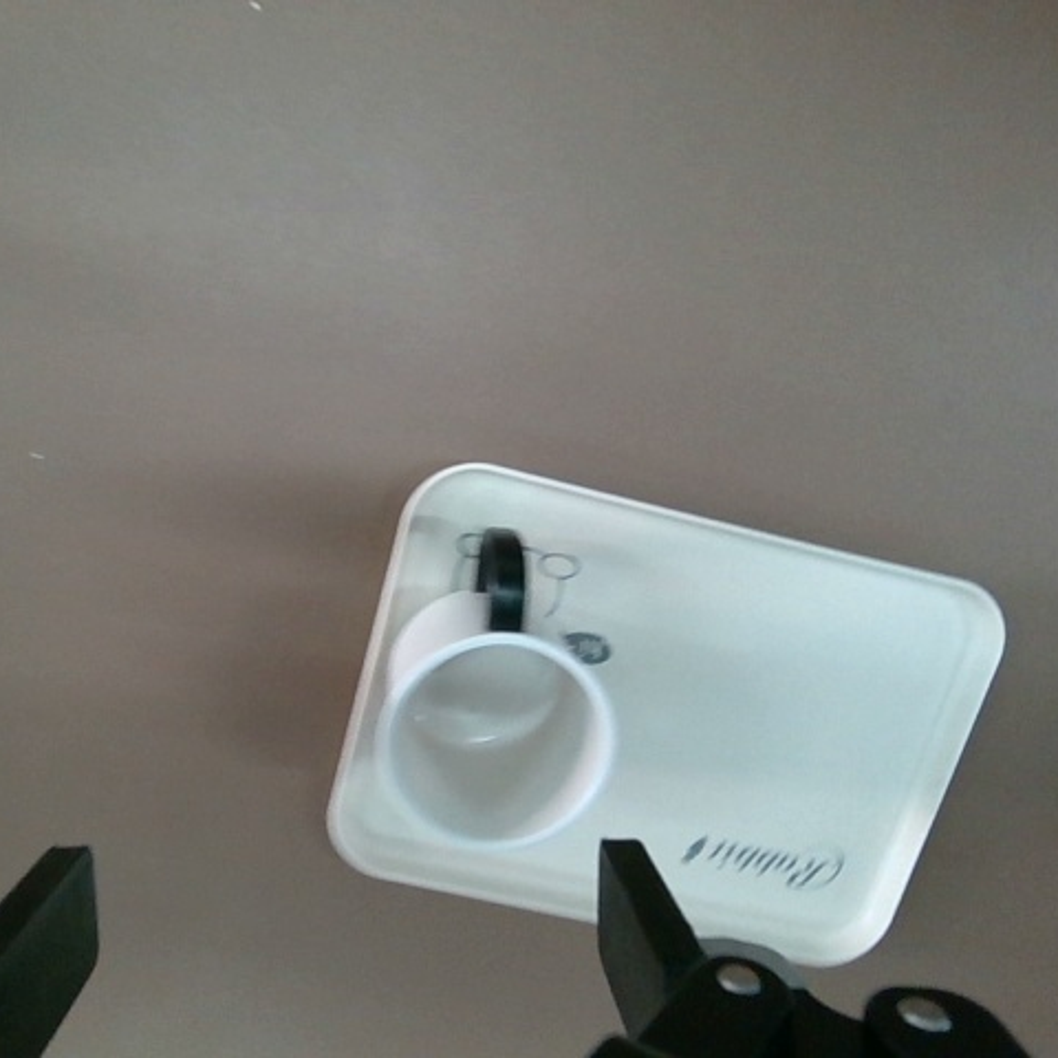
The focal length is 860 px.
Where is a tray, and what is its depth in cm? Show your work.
Position in the image: (843, 664)
Endpoints: (367, 655), (941, 796)
Size in pixels = √((941 − 367)² + (796 − 655)²) = 591 px
Actual size ≈ 31.3 cm
Distance = focal length × actual size ÷ size in pixels = 860 × 31.3 ÷ 591 = 45.5 cm
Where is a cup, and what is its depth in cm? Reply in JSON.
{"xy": [497, 739], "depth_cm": 42.3}
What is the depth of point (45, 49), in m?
0.362
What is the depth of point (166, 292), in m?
0.385
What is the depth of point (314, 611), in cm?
41.7
